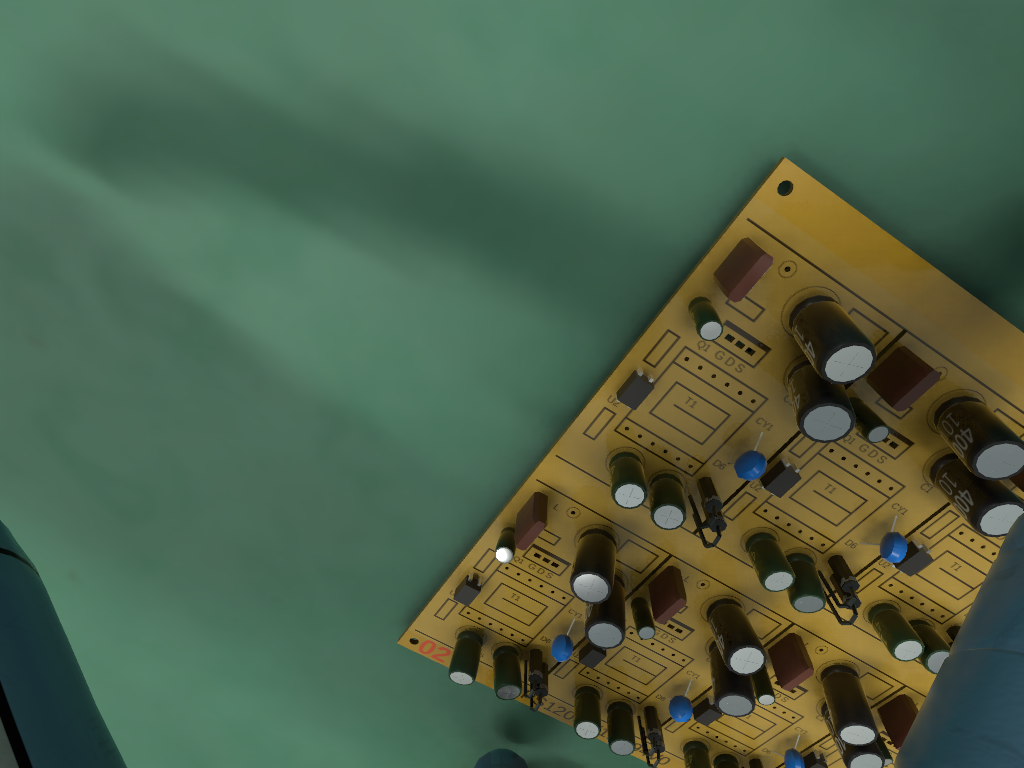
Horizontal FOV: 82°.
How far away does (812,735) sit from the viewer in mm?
166

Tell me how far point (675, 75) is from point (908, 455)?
0.090 meters

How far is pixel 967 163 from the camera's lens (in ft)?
0.334

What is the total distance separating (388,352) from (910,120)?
0.346ft

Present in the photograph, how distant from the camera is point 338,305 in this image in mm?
124

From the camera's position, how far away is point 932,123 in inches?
3.92

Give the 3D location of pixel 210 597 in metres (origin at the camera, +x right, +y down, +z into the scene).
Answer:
(-0.086, 0.061, 0.169)

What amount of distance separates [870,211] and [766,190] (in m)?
0.022

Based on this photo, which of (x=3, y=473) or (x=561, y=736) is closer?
(x=3, y=473)

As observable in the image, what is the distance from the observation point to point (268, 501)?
151 mm

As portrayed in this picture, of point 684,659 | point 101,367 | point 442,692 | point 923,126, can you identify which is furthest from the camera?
point 442,692

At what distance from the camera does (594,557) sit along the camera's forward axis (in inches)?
5.06

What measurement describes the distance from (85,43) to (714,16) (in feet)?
0.358

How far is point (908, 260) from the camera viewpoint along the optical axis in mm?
105

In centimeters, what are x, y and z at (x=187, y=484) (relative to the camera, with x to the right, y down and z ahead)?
(-8.3, 2.6, 15.0)

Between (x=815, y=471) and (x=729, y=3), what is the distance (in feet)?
0.299

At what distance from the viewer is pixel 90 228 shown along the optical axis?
0.121 meters

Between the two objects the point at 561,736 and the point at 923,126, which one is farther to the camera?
the point at 561,736

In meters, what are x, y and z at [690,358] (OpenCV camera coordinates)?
(0.035, -0.005, 0.117)

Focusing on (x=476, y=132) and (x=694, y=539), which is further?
(x=694, y=539)

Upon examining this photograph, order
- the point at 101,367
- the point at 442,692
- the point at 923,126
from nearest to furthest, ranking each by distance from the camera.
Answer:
the point at 923,126 → the point at 101,367 → the point at 442,692

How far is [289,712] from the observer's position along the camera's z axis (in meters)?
0.191
